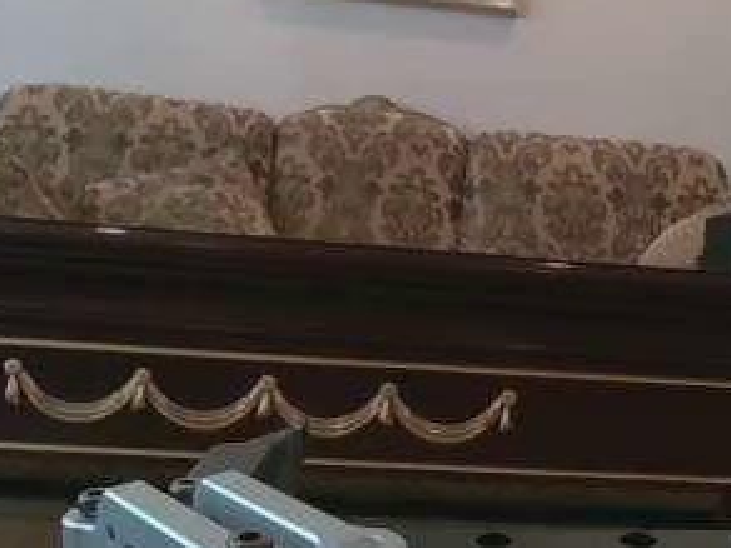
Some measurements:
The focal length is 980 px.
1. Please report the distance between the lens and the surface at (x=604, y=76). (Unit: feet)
9.8 ft
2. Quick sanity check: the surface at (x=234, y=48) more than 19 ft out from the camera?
No
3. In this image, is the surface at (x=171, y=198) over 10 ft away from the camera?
No
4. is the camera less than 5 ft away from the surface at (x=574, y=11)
No
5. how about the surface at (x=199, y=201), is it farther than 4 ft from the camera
Yes
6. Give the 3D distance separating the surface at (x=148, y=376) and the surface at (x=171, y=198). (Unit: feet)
5.3 ft
